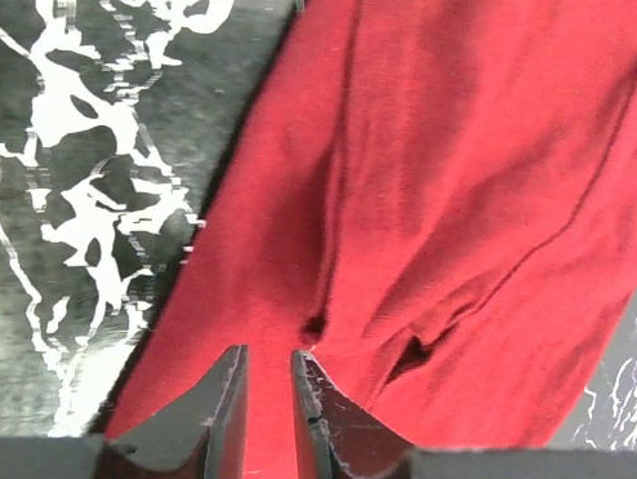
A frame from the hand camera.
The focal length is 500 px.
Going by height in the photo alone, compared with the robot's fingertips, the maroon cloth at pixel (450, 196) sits higher.
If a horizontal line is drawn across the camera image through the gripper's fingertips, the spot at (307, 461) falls below it.
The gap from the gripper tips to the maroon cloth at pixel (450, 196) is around 10.4 cm.
